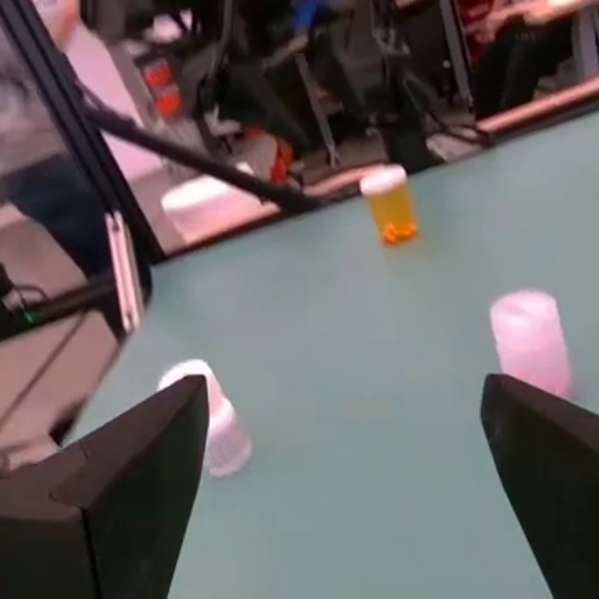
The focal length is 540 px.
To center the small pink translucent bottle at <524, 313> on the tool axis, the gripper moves 10cm right and 4cm down.
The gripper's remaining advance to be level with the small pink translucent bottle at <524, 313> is 15cm.
